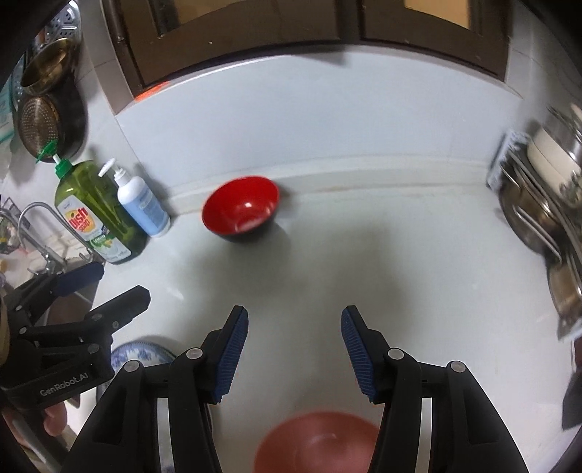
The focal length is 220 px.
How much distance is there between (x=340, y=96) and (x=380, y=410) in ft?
1.336

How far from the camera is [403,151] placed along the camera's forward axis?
13.21 inches

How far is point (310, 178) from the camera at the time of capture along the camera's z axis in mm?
371

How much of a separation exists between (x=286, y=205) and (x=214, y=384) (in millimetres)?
346

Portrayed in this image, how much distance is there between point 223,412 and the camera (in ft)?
0.688

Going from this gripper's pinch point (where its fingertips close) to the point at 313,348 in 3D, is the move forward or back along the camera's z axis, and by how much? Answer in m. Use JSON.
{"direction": "forward", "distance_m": 0.120}

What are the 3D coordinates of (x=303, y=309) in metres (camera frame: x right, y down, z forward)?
(0.011, 0.075, 0.278)

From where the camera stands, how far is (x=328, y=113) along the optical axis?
284 mm

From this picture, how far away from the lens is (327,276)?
0.985ft

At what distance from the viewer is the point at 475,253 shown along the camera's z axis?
0.283 meters

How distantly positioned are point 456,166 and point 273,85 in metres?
0.371

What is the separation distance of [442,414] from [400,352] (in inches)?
1.26

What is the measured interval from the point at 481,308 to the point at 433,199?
0.219 meters

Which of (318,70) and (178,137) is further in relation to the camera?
(178,137)

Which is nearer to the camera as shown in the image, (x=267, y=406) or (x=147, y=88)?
(x=267, y=406)

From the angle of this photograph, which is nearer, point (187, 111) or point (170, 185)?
point (187, 111)

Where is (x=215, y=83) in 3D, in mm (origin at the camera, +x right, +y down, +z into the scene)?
(-109, -228, 230)

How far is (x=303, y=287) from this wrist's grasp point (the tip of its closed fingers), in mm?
167

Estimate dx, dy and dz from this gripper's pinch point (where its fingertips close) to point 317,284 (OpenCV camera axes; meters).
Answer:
(0.029, 0.009, 0.166)

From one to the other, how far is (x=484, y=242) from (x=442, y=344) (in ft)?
0.694

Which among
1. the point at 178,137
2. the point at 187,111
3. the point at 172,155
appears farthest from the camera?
the point at 172,155

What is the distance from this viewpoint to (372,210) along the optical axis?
356mm

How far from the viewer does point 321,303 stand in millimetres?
280

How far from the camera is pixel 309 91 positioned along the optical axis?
25.4 cm

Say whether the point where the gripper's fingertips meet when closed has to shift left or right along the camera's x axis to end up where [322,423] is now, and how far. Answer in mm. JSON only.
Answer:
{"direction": "right", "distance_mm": 25}

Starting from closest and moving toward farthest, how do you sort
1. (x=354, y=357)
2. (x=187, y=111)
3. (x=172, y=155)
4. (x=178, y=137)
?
(x=354, y=357) → (x=187, y=111) → (x=178, y=137) → (x=172, y=155)

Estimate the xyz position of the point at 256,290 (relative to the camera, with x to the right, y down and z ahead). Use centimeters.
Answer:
(-5.1, 5.4, 30.2)
